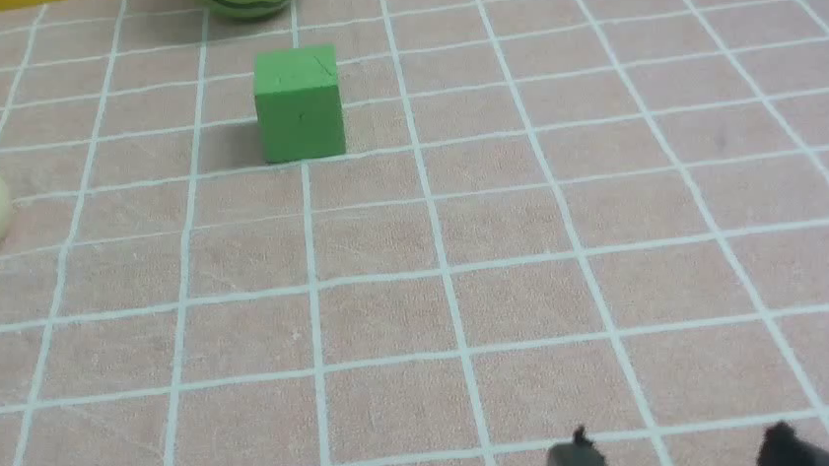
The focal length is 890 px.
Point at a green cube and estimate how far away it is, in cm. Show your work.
Position in the image: (298, 76)
Endpoints: (291, 50), (305, 158)
Size in the image = √((305 − 291)² + (158 − 50)²) = 109 px
True size ≈ 4.7 cm
Depth = focal length × true size ÷ size in the image = 890 × 4.7 ÷ 109 = 38.4 cm
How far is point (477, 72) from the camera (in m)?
0.426
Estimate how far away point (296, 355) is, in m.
0.309
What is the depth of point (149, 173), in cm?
39.8
